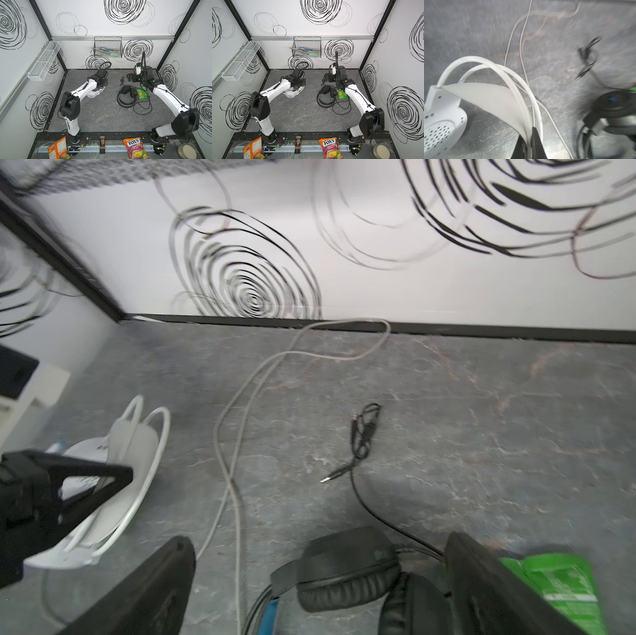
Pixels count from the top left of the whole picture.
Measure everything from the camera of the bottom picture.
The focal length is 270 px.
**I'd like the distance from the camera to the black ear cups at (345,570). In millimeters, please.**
around 226 millimeters

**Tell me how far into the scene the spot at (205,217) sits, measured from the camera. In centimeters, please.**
around 44.0 centimeters

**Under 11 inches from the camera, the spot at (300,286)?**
no

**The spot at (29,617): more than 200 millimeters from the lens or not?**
yes

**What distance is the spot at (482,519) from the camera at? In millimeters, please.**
around 299 millimeters

